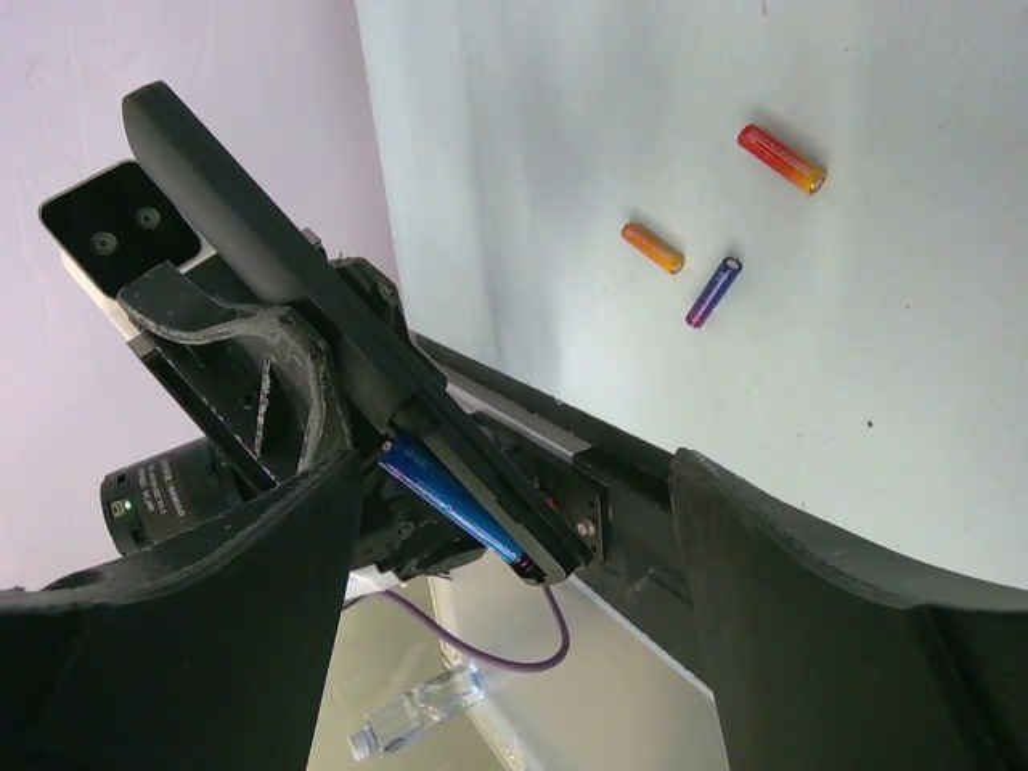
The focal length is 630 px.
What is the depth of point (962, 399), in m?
0.237
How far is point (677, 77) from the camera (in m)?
0.308
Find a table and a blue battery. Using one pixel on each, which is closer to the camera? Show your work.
Table: pixel (900, 370), depth ≈ 25.4 cm
Blue battery: pixel (450, 498), depth ≈ 15.4 cm
Comparison: 15.4 < 25.4
Answer: blue battery
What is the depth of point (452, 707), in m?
0.829
